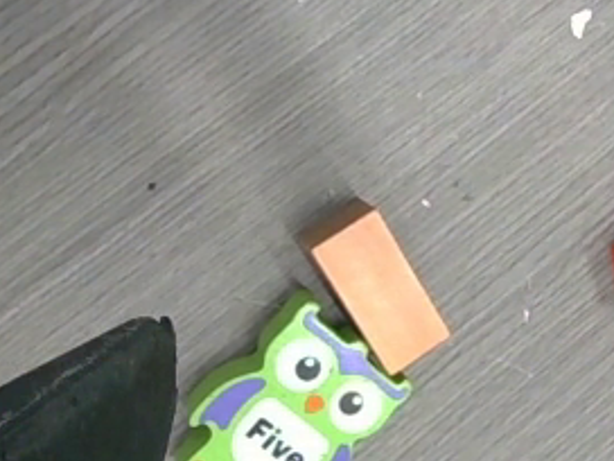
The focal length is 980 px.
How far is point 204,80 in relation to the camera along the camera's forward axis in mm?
313

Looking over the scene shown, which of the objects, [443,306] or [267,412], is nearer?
[267,412]

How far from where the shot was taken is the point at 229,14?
0.310m

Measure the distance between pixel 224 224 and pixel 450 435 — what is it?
0.111 m

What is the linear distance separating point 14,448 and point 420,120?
0.239 m

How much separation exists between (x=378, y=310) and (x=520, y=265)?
0.063m

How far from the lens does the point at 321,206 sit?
32.6 centimetres

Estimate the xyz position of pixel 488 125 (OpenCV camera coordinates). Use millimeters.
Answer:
(63, -36, 330)

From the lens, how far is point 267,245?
325 millimetres

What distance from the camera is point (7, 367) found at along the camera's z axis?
31.8 cm

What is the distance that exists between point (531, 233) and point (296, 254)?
0.084 metres

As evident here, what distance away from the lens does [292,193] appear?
0.324 meters

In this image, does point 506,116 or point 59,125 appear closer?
point 59,125

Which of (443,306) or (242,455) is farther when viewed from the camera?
(443,306)

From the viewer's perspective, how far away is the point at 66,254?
31.5 cm

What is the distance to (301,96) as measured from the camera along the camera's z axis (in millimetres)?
318

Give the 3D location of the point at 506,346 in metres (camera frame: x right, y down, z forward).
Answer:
(0.072, 0.042, 0.346)

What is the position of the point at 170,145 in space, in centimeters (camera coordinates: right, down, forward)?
(-4.1, -2.6, 31.4)

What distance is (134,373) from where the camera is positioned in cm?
13.7

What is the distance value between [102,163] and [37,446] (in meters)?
0.210
